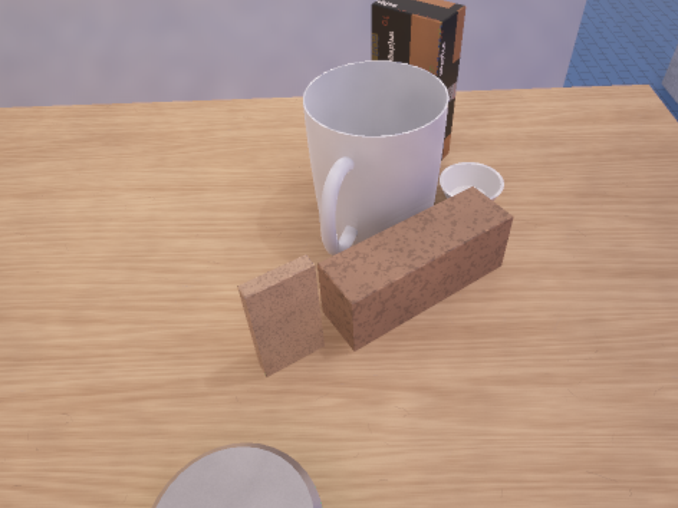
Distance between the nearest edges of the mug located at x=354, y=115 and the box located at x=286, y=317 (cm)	4
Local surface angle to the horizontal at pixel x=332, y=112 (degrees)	89
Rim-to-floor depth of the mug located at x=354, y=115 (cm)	11
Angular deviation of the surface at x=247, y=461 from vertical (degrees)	90
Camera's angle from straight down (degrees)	43
